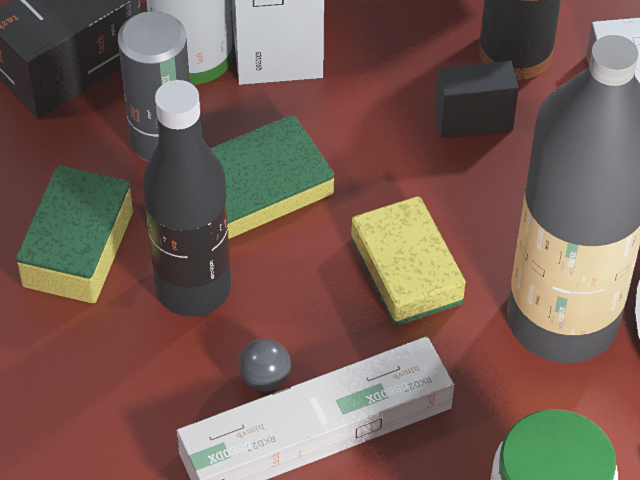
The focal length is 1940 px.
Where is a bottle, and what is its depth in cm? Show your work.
Location: (186, 208)
Edge pixels: (145, 202), (225, 194)
Span in pixels = √((225 - 145)² + (202 - 194)²) = 80 px
Physical span ≈ 5.8 cm
Distance = focal length × physical span / span in pixels = 1940 × 5.8 / 80 = 140.7 cm
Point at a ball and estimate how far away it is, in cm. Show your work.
Location: (264, 364)
Edge pixels: (252, 341), (275, 387)
Span in pixels = √((275 - 252)² + (387 - 341)²) = 51 px
Physical span ≈ 3.9 cm
Distance = focal length × physical span / span in pixels = 1940 × 3.9 / 51 = 148.4 cm
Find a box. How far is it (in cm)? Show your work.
Location: (319, 416)
Edge pixels: (185, 467), (446, 370)
Span in pixels = √((446 - 185)² + (467 - 370)²) = 278 px
Physical span ≈ 20.5 cm
Distance = focal length × physical span / span in pixels = 1940 × 20.5 / 278 = 143.1 cm
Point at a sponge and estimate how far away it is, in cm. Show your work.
Location: (75, 234)
Edge pixels: (50, 292), (98, 174)
Span in pixels = √((98 - 50)² + (292 - 174)²) = 127 px
Physical span ≈ 10.1 cm
Distance = focal length × physical span / span in pixels = 1940 × 10.1 / 127 = 154.3 cm
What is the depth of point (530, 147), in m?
1.61
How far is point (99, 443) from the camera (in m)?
1.44
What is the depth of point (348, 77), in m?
1.65
